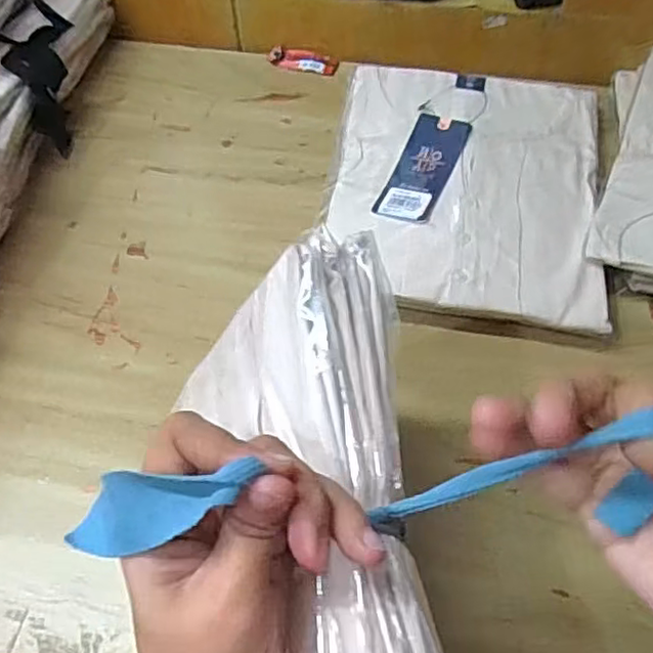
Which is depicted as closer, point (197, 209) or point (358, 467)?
point (358, 467)

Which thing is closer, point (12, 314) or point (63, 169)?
point (12, 314)

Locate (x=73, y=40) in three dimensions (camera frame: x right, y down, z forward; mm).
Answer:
(-230, -260, 601)

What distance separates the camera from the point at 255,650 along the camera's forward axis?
19.8 cm

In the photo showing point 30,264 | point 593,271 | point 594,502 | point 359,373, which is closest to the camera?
point 594,502

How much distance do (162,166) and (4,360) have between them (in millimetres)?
219

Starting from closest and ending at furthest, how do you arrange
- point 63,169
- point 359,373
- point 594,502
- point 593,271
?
point 594,502, point 359,373, point 593,271, point 63,169

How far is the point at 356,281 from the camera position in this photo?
0.948 feet

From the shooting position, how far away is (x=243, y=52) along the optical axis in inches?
26.46

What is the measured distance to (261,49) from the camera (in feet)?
2.20

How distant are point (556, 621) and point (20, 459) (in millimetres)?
352

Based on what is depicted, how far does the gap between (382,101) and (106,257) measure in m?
0.27

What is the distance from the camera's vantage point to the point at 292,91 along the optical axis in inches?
25.08

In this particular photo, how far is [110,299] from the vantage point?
1.697ft

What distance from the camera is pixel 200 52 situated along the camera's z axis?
67.0 centimetres

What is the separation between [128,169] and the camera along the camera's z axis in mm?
589

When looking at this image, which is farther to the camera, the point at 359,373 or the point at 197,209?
the point at 197,209

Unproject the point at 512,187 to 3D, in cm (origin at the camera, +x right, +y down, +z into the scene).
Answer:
(14.5, -10.8, 51.7)

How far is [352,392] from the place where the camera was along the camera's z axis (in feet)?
0.85

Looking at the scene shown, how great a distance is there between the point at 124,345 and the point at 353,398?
289mm

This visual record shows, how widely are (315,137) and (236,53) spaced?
148 mm

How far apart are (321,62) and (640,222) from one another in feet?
1.12

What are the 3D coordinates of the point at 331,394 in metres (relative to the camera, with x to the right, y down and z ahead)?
(0.002, 0.026, 0.251)
